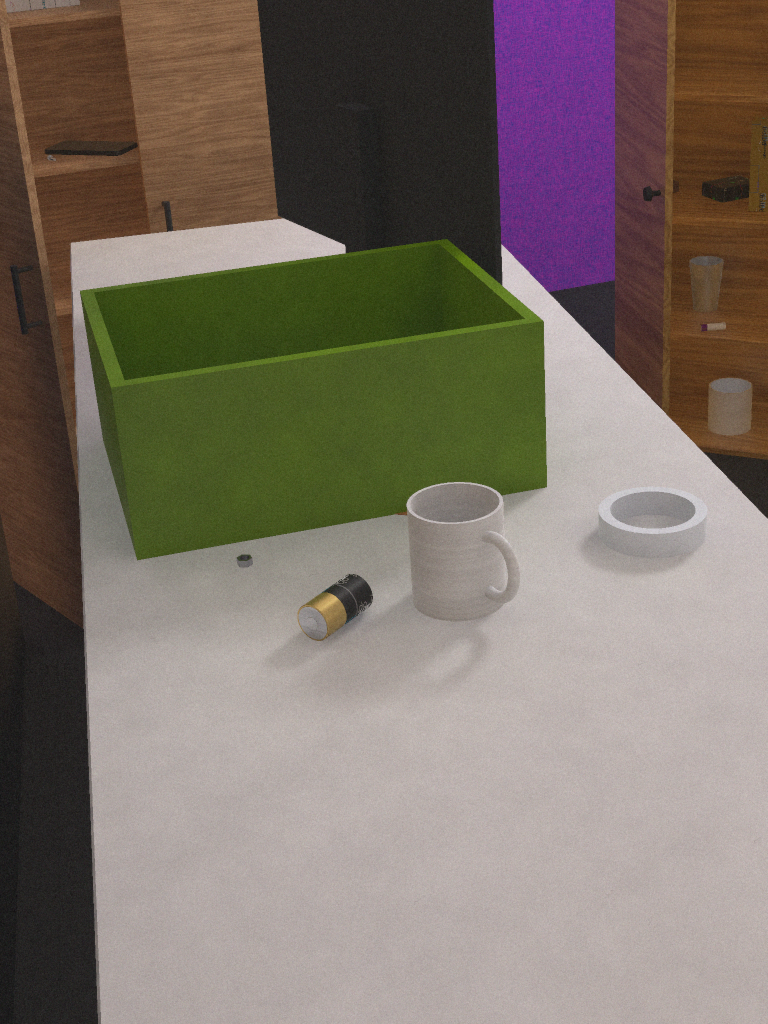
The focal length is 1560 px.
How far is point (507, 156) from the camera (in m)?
4.065
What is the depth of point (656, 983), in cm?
90.0
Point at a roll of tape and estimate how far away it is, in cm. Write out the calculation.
Position in the image: (649, 537)
Edge pixels: (598, 522), (706, 522)
Apparent size = 706 - 598 = 108 px
True size ≈ 9.4 cm
Depth = focal length × true size / apparent size = 1560 × 9.4 / 108 = 135.8 cm
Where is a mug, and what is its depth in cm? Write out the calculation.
Position in the image: (460, 552)
Edge pixels: (459, 482), (468, 620)
Apparent size = √((468 - 459)² + (620 - 482)²) = 138 px
True size ≈ 11.9 cm
Depth = focal length × true size / apparent size = 1560 × 11.9 / 138 = 134.5 cm
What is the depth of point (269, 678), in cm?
122.8
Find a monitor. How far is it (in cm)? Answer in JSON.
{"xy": [385, 121], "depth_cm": 180.6}
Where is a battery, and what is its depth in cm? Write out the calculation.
Position in the image: (334, 607)
Edge pixels: (302, 630), (367, 584)
Apparent size = √((367 - 302)² + (630 - 584)²) = 80 px
True size ≈ 6.8 cm
Depth = focal length × true size / apparent size = 1560 × 6.8 / 80 = 132.6 cm
